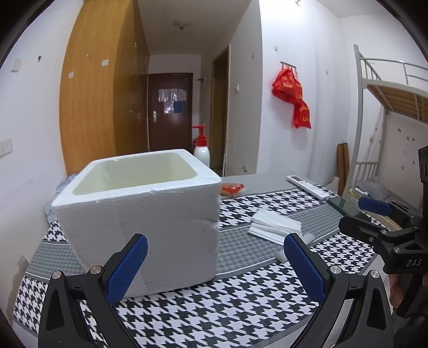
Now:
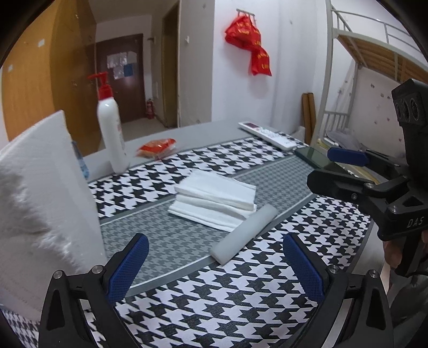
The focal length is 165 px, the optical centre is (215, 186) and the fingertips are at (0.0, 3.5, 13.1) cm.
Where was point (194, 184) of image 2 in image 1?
[263, 217]
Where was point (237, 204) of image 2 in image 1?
[291, 230]
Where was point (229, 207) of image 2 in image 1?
[286, 232]
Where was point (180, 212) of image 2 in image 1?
[256, 233]
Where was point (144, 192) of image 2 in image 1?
[227, 218]
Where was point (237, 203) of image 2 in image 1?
[291, 230]
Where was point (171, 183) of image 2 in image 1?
[245, 215]
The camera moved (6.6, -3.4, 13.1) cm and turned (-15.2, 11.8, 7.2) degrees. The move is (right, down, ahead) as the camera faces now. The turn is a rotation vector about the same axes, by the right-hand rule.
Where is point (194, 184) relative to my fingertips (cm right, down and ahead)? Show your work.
In image 1: (263, 217)
Lens distortion: too large to triangulate
Depth ≈ 25.1 cm
Right of the camera = (x − centre x) × depth ÷ focal length = (194 − 215) × 25.1 ÷ 165 = -3.2 cm
Down from the camera = (y − centre y) × depth ÷ focal length = (184 − 186) × 25.1 ÷ 165 = -0.3 cm
From the fingertips = (right, down, depth) − fingertips = (-3.2, -0.3, 25.1) − (0.0, 3.5, 13.1) = (-3.2, -3.8, 12.0) cm
Would the fingertips close on that exact spot? no
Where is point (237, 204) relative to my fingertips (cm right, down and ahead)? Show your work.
In image 1: (291, 230)
Lens distortion: too large to triangulate
Depth ≈ 21.2 cm
Right of the camera = (x − centre x) × depth ÷ focal length = (237 − 215) × 21.2 ÷ 165 = 2.8 cm
Down from the camera = (y − centre y) × depth ÷ focal length = (204 − 186) × 21.2 ÷ 165 = 2.3 cm
From the fingertips = (right, down, depth) − fingertips = (2.8, 2.3, 21.2) − (0.0, 3.5, 13.1) = (2.8, -1.2, 8.1) cm
Would the fingertips close on that exact spot? no
